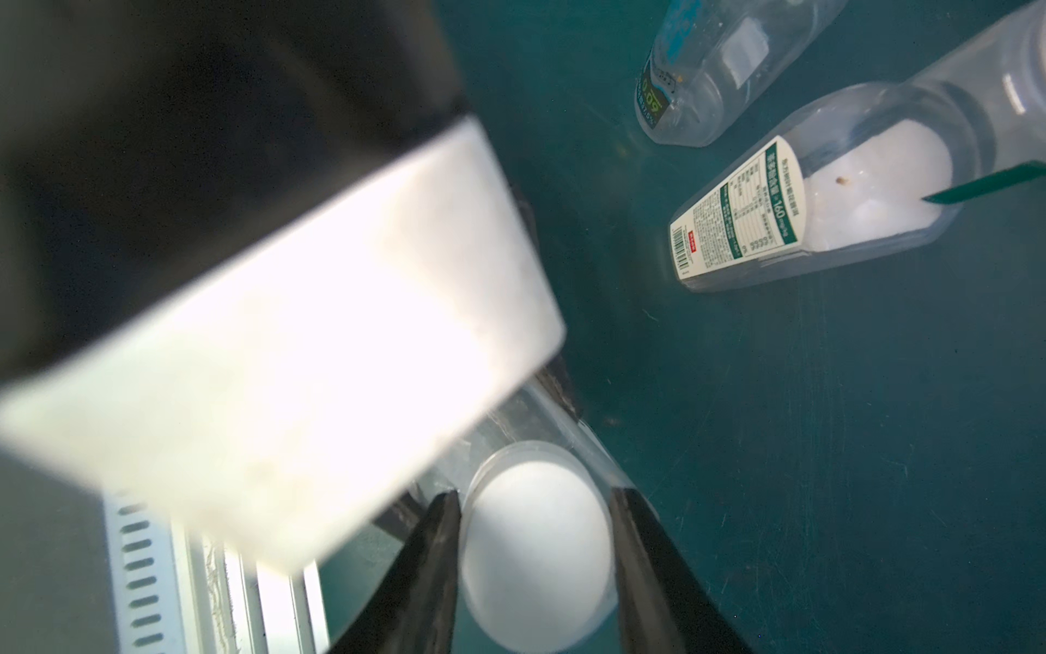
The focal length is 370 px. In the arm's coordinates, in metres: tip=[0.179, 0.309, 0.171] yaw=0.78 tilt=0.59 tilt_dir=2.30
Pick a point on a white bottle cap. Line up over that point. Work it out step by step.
White bottle cap: pixel (537, 555)
Where the gripper would land: (526, 515)
Gap right in the picture ≈ 0.002 m
Gap up in the picture ≈ -0.005 m
Picture right, in the arm's axes = (cos(yaw), sin(yaw)) = (cos(0.78), sin(0.78)) = (0.711, 0.703)
Picture up, in the arm's axes = (-sin(yaw), cos(yaw)) = (-0.703, 0.711)
Move = gap right × picture right + gap up × picture up = 0.002 × (0.711, 0.703) + (-0.005) × (-0.703, 0.711) = (0.005, -0.002) m
New position = tip + move = (0.179, 0.309) + (0.005, -0.002) = (0.184, 0.307) m
Distance to move = √(0.005² + (-0.002)²) = 0.005 m
Already lined up (within 0.02 m)? 0.005 < 0.02, so yes
